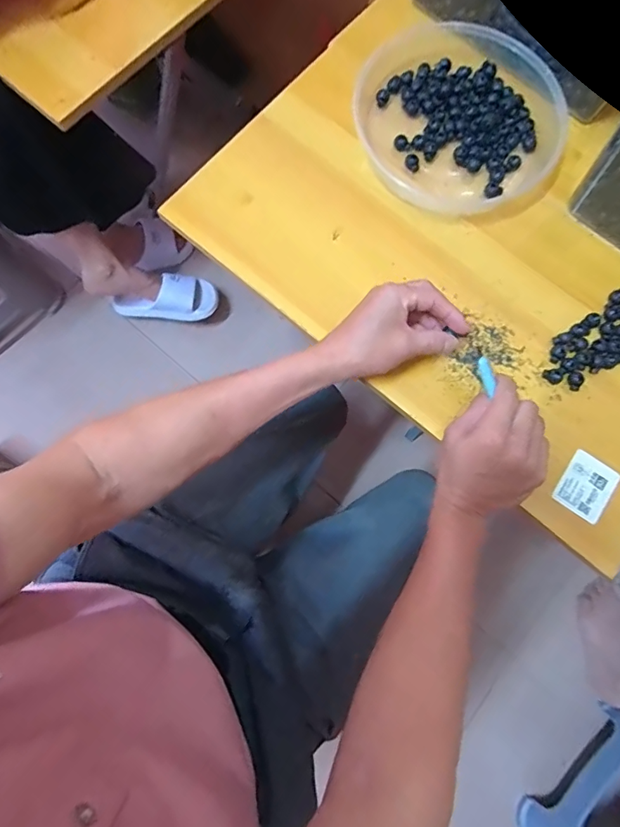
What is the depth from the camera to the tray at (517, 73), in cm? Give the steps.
Edge pixels: (353, 119), (569, 119)
True size across the view ~ 24.0 cm
Size in pixels = 569 - 353 = 216 px
Focal length ~ 460 px
Distance = focal length * true size / size in pixels = 460 * 24.0 / 216 = 51.1 cm
